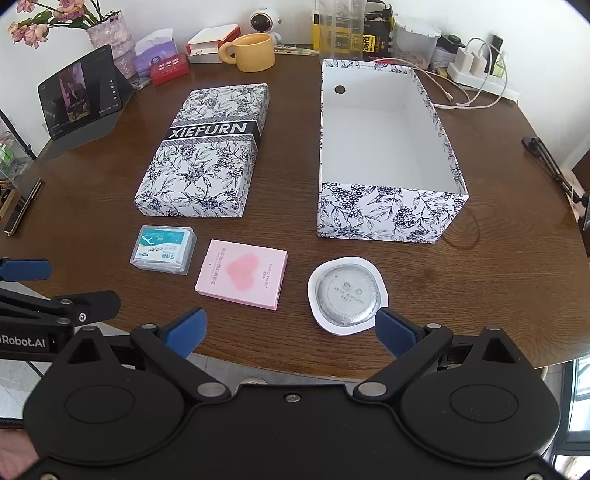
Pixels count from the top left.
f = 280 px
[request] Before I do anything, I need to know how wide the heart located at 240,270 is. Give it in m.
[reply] 0.031 m
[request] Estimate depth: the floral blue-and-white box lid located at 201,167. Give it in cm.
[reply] 34.7 cm
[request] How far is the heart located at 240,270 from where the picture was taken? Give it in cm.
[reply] 29.5 cm
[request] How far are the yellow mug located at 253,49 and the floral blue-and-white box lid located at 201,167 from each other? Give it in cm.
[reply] 34.8 cm
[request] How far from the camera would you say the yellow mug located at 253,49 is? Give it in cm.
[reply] 48.5 cm
